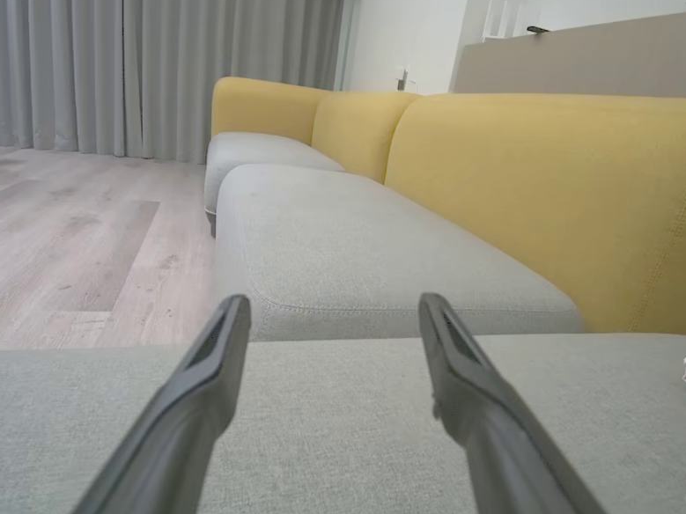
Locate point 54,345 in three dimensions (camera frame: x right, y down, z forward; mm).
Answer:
(-637, 195, 912)

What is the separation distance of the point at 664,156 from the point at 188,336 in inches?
39.80

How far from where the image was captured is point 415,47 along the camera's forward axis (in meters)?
2.160

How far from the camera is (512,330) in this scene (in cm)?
63.2

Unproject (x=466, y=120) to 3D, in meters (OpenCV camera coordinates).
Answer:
(0.332, -0.370, 1.182)

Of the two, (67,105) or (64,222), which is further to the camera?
(67,105)

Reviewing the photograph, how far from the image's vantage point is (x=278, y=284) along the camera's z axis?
58.0cm

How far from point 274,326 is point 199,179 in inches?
99.41

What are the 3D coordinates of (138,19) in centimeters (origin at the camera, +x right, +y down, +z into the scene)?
(-144.9, -168.6, 302.2)

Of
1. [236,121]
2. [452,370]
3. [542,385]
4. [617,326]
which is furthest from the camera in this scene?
[236,121]

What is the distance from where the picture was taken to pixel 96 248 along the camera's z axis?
4.835 ft

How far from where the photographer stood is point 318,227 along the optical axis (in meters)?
0.775

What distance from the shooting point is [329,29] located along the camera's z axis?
11.232 ft

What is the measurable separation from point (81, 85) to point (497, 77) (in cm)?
290.7

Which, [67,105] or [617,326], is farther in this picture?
[67,105]

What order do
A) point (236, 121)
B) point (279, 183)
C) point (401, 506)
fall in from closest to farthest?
1. point (401, 506)
2. point (279, 183)
3. point (236, 121)

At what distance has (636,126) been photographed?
2.347 ft

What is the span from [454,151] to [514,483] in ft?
4.025

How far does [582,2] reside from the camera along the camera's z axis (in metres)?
1.537

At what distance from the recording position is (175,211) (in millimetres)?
2040

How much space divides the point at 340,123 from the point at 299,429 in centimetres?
205.0

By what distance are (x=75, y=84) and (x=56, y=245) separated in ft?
7.201
